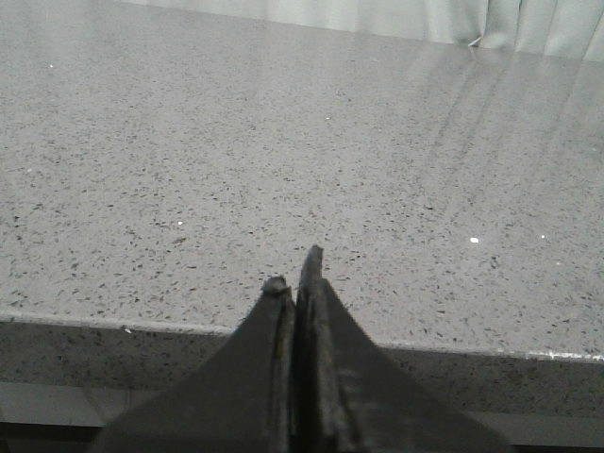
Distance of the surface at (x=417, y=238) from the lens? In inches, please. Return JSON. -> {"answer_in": 10.0}
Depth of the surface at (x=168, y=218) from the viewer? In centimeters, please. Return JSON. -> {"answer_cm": 24.1}
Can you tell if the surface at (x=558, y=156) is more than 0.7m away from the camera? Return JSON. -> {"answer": false}
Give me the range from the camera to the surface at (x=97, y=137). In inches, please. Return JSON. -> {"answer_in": 12.3}
